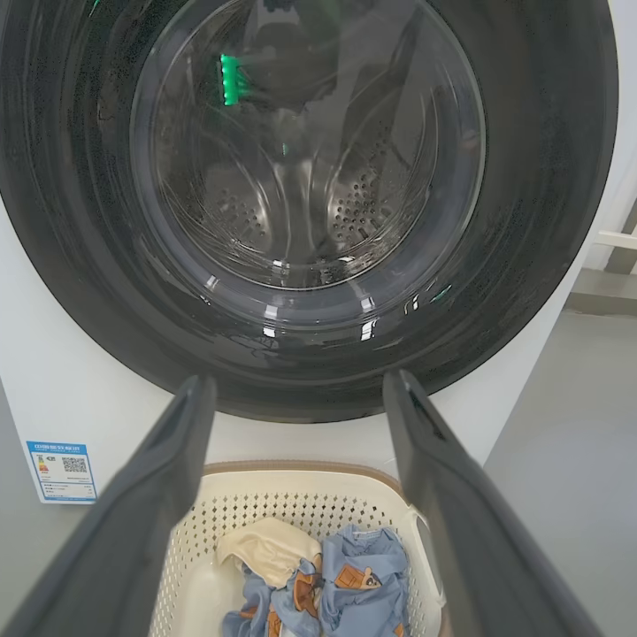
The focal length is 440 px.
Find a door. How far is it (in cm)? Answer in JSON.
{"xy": [544, 222], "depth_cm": 34.2}
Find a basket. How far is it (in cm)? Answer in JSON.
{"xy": [295, 503], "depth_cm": 49.4}
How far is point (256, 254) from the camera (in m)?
0.413
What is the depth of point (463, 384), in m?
0.476
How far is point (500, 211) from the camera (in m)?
0.353
